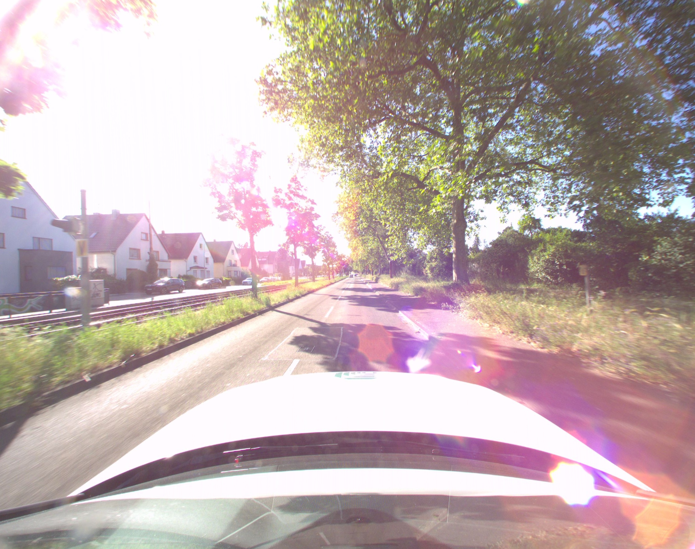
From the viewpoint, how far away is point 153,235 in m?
39.6

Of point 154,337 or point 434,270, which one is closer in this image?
point 154,337

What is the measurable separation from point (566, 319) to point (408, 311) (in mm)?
5064

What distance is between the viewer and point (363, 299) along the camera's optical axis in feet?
49.9

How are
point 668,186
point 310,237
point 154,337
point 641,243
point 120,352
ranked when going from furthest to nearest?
point 310,237 > point 668,186 > point 641,243 > point 154,337 > point 120,352

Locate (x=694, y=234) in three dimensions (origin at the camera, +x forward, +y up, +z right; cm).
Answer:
(797, 115, 1050)

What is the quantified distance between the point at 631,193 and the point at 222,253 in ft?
219

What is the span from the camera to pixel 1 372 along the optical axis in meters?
3.40

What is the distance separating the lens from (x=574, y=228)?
1730cm

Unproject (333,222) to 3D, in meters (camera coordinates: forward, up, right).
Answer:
(36.76, 6.99, -2.63)

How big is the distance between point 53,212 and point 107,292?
20.6 meters

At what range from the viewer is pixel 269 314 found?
10.1 meters

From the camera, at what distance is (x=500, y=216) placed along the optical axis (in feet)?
53.6

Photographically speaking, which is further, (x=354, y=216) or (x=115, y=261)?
(x=115, y=261)

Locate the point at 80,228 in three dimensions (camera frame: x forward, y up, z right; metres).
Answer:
(35.72, 5.98, -37.39)

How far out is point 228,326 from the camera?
781 centimetres

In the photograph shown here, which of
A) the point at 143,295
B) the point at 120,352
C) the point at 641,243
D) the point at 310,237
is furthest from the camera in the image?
the point at 143,295

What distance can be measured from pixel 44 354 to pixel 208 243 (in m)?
68.8

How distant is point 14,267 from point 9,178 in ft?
104

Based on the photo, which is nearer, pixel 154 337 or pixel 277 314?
pixel 154 337

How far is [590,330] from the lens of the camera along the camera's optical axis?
400 cm

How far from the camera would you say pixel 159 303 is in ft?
54.4

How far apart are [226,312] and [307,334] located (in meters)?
4.18
